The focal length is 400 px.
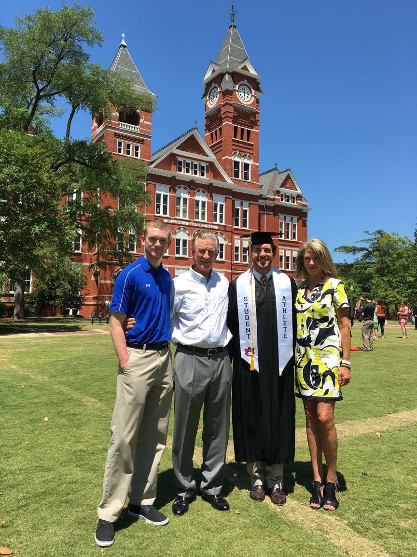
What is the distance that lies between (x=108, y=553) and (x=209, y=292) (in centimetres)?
195

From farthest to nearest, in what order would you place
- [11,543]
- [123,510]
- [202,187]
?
[202,187], [123,510], [11,543]

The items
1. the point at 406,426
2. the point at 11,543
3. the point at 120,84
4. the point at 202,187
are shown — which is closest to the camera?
the point at 11,543

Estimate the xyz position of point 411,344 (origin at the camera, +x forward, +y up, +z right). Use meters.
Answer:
(15.88, -2.59, 8.01)

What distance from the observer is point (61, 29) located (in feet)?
72.7

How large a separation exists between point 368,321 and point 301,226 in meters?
37.8

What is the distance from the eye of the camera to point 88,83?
22500 mm

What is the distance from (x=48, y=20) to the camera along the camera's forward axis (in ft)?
71.4

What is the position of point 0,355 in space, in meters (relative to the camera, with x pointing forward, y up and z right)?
(11.09, -2.12, -5.72)

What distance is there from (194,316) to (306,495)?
1831 millimetres

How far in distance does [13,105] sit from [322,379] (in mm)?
24747

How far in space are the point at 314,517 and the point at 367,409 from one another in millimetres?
3407

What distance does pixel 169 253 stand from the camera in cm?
3866

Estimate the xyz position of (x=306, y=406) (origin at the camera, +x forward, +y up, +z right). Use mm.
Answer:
(3492, -1110, 846)

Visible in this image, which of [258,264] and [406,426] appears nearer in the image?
[258,264]

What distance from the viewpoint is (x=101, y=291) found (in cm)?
3597

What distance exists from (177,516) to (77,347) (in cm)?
1089

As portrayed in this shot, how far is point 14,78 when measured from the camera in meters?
22.1

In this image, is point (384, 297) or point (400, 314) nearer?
point (400, 314)

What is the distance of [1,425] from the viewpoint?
5121 mm

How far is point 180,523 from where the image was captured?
9.75ft

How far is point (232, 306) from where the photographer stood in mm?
3645

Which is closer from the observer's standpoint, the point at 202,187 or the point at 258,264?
the point at 258,264
